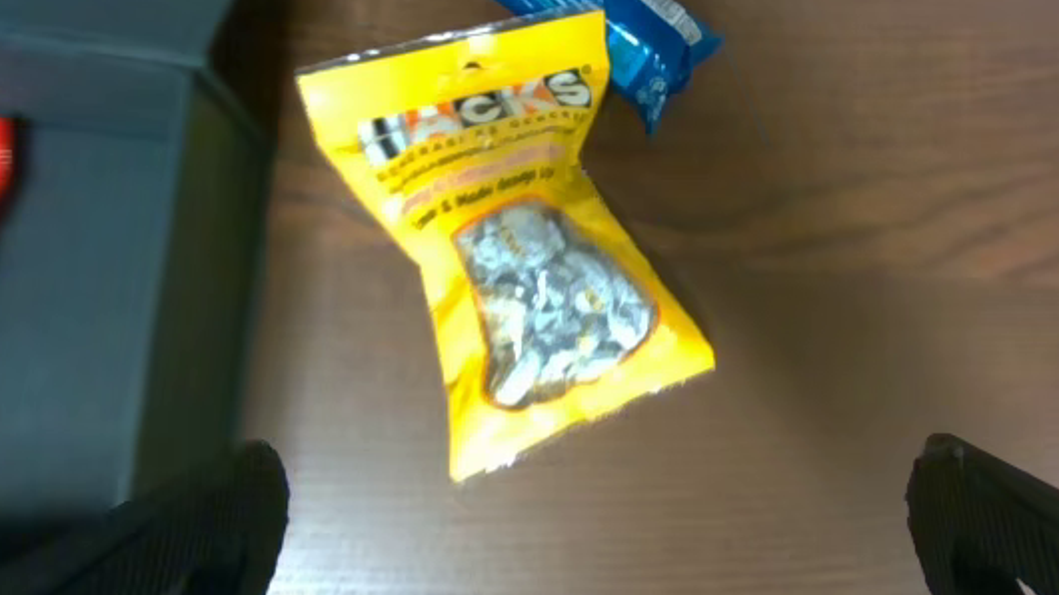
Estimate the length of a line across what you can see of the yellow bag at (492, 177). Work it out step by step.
Real span ≈ 15.1 cm
Endpoints: (445, 35), (574, 421)
Span in pixels = sqrt((574 - 445)^2 + (421 - 35)^2) = 407 px
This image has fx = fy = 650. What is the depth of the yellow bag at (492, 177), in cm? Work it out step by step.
Distance = focal length * real span / span in pixels = 650 * 15.1 / 407 = 24.1 cm
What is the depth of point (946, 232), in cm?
31.8
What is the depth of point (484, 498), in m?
0.258
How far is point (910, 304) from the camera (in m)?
0.309
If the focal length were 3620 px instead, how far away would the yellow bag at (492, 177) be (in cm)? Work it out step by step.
Distance = focal length * real span / span in pixels = 3620 * 15.1 / 407 = 134.3 cm
